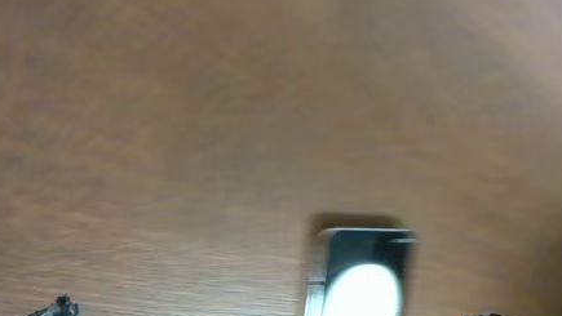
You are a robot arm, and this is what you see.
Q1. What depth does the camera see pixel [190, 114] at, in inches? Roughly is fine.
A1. 7 inches

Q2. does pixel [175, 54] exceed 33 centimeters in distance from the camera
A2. no

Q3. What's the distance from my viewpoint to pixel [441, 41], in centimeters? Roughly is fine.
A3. 27 centimeters

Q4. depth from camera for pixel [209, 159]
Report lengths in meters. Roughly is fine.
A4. 0.19 meters

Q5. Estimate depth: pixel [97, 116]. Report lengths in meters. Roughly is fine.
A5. 0.16 meters

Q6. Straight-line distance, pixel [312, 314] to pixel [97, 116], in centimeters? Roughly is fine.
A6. 14 centimeters

